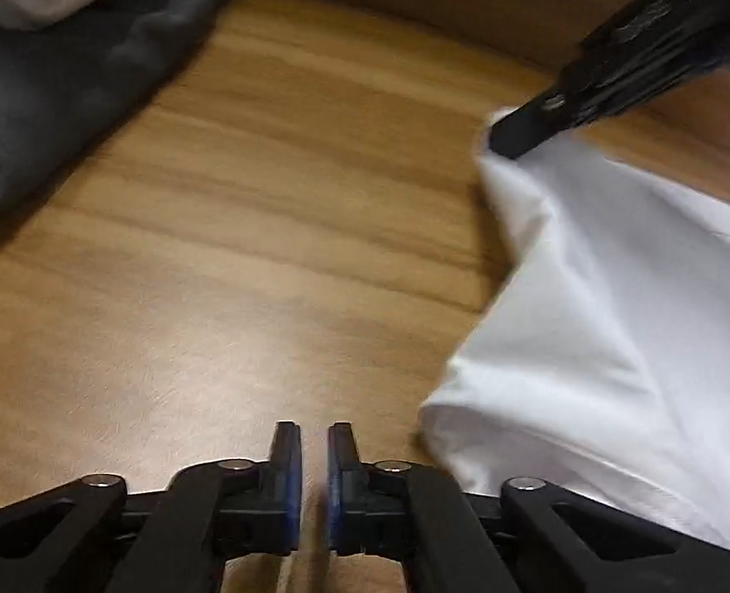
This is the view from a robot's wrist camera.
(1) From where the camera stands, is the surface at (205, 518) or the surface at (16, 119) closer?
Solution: The surface at (205, 518)
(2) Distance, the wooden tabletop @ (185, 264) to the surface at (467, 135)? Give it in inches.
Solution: 7.3 in
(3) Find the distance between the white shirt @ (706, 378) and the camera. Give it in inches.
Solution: 9.0 in
